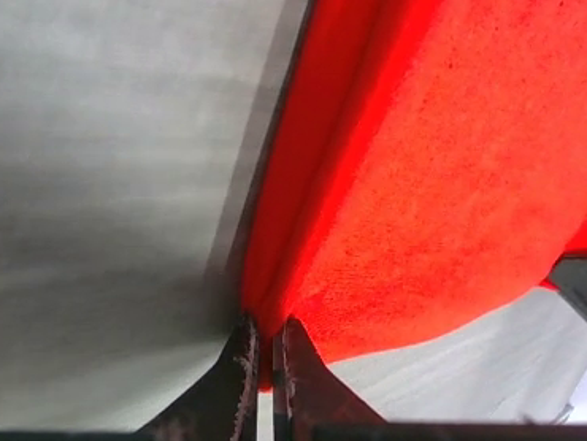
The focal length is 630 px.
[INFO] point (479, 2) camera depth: 0.150 m.
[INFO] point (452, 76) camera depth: 0.158 m.
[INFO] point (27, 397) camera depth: 0.112 m.
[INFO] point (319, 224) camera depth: 0.134 m.
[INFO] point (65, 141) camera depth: 0.096 m.
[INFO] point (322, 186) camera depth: 0.131 m.
